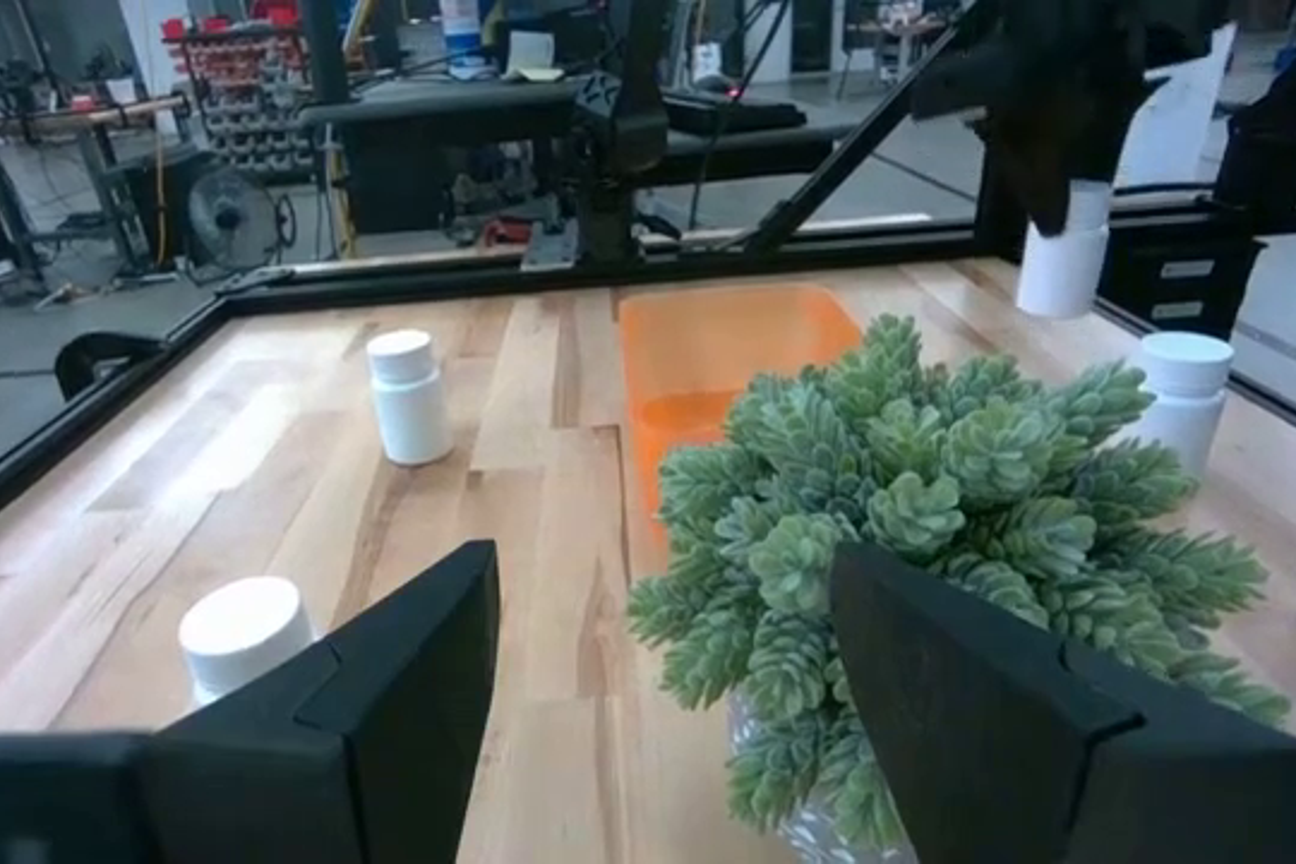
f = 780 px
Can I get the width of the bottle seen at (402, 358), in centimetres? Roughly 3.8 cm.
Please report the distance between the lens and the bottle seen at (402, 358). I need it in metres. Roughly 0.437 m from the viewpoint.
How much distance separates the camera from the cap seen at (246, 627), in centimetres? The cap seen at (246, 627) sits about 23.7 cm away.
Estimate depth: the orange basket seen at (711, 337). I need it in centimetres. I'd estimate 49.6 cm.
